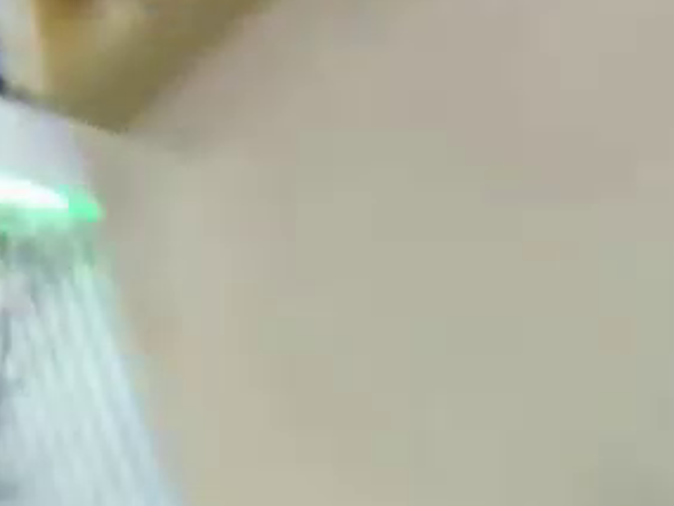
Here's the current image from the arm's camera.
> Tell which is farther away: the point at 230,327 or the point at 393,372. Format: JSON
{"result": "point at 230,327"}
> Tell which is farther away: the point at 237,107 or the point at 379,296. Format: JSON
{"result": "point at 237,107"}
> Tell which is farther away: the point at 493,230 or the point at 604,445. Format: JSON
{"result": "point at 493,230"}
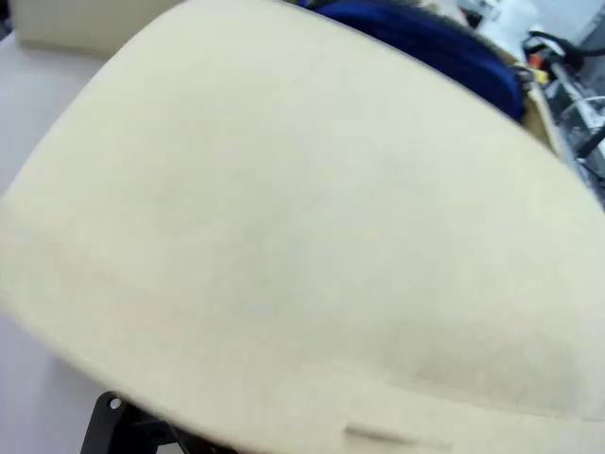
> Tell which is farther away: the point at 56,41 or the point at 138,103. Format: JSON
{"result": "point at 56,41"}
> Tell which is farther away: the point at 362,42 or the point at 392,340. Format: JSON
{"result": "point at 362,42"}
> Tell which is farther away: the point at 528,98 or the point at 70,95. Format: JSON
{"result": "point at 528,98"}
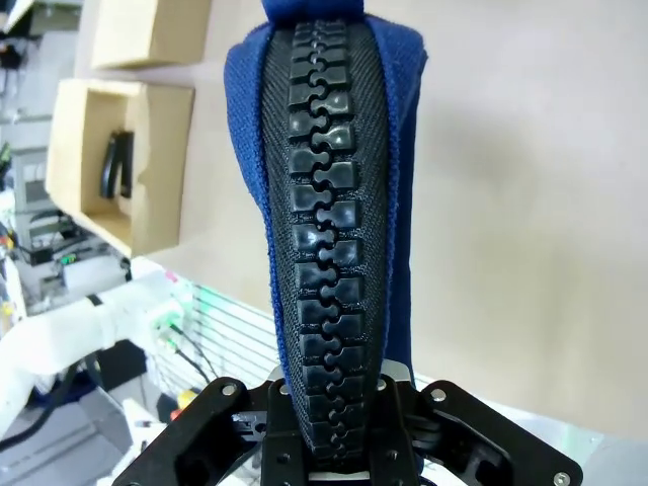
> Tell which is farther away: the point at 305,81 or the point at 426,28. Format: JSON
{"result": "point at 426,28"}
> Tell which is farther away: the point at 189,315 or the point at 382,333. Format: JSON
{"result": "point at 189,315"}
> Tell which is farther away: the point at 328,134 or the point at 605,99. Format: JSON
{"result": "point at 605,99"}
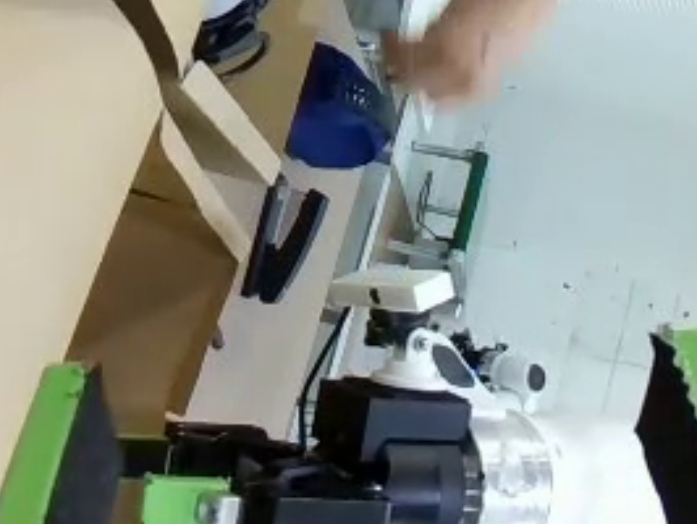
> Tell which is farther away: the point at 383,244 or the point at 95,493. Format: JSON
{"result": "point at 383,244"}
> Tell which is farther away: the point at 292,11 or the point at 659,265. Format: JSON
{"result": "point at 659,265"}
> Tell which is farther away: the point at 580,140 or the point at 609,499. Format: JSON
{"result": "point at 580,140"}
